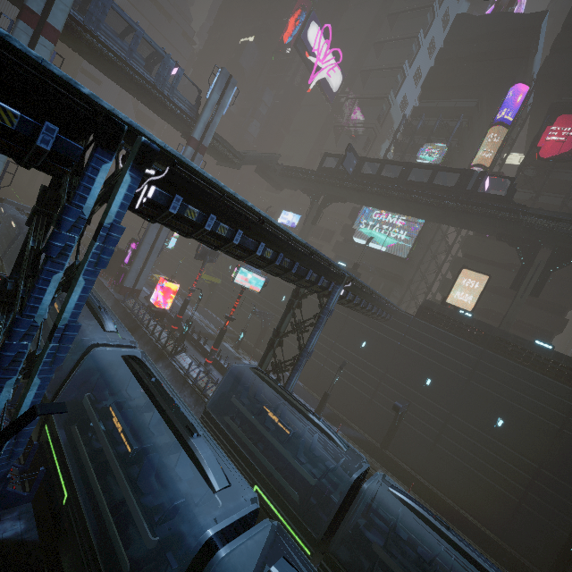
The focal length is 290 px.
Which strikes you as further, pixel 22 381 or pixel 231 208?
pixel 22 381

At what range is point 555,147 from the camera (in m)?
31.4

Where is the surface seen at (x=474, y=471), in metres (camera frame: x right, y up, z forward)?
(14.54, -14.34, 22.11)

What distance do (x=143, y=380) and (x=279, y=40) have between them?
95.1 m

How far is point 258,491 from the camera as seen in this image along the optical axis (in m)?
12.5

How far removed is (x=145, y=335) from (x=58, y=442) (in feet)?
54.9

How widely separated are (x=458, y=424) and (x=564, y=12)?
119m

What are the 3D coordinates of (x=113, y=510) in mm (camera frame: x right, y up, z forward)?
(-5024, -6564, 8352)

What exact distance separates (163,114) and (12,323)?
32748mm

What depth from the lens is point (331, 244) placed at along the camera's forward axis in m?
52.2

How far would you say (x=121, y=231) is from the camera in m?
7.86

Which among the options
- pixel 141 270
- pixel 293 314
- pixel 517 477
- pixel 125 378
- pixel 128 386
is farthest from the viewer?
pixel 141 270

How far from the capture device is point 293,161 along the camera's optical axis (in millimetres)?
62406

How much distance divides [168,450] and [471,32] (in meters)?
61.5

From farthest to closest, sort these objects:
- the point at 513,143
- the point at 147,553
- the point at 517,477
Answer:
the point at 513,143
the point at 517,477
the point at 147,553

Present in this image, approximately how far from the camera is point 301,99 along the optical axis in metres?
72.6

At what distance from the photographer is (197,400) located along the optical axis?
20047 millimetres

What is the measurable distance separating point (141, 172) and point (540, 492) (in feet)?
99.3

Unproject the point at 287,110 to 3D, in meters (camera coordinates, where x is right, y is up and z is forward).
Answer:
(0.33, 43.79, 71.31)

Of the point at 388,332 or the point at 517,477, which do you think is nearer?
the point at 517,477

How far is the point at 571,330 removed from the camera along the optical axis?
187ft

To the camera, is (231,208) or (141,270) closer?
(231,208)

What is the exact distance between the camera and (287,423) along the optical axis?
14750 mm
